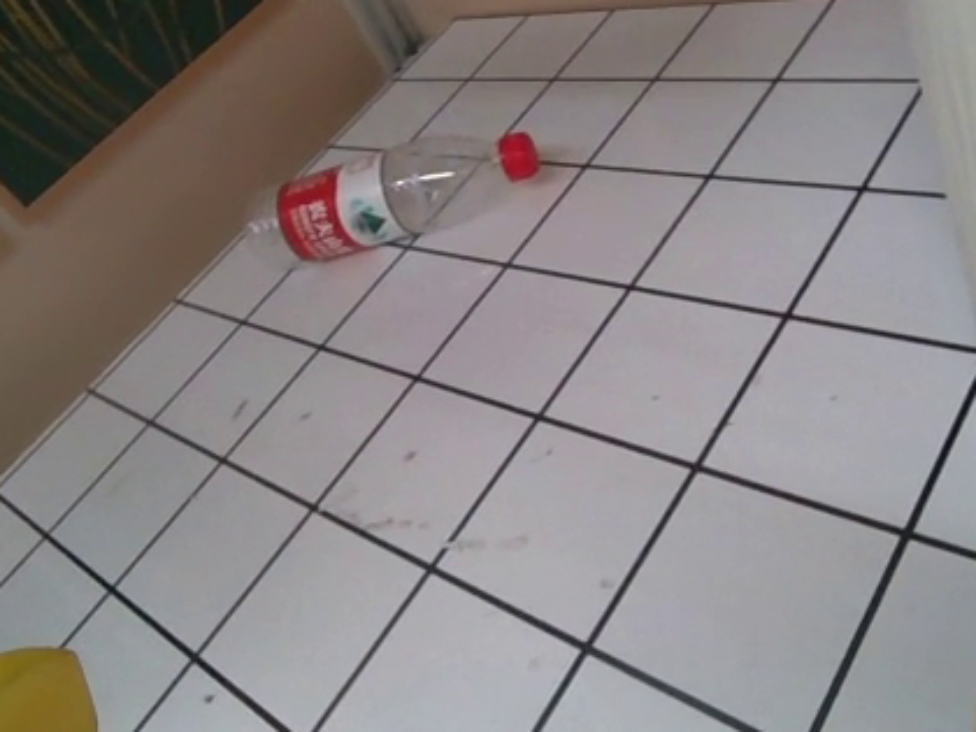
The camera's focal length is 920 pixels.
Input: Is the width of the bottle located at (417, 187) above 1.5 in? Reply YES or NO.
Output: YES
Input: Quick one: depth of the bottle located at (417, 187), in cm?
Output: I'd say 63.7 cm.
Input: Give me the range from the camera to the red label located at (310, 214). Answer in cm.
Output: The depth is 65.3 cm.
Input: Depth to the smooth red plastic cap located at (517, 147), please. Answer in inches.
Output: Estimated at 24.3 in.
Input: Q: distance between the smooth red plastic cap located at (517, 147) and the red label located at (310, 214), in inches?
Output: approx 6.2 in
